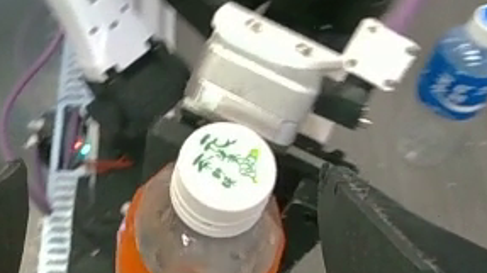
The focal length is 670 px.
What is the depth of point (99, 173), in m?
0.677
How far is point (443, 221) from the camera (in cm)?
66.2
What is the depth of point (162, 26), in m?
0.785
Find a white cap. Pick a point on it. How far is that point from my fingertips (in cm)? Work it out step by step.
Where the fingertips would meet: at (169, 174), depth ≈ 14.9 cm
White cap: at (226, 170), depth ≈ 19.1 cm
Ahead = object depth − fingertip depth = 19.1 − 14.9 = 4.2 cm
Right of the fingertips ≈ 1.5 cm
Down from the fingertips ≈ 0.4 cm
Distance = √(ahead² + right² + down²) = √(4.2² + 1.5² + 0.4²) = 4.5 cm
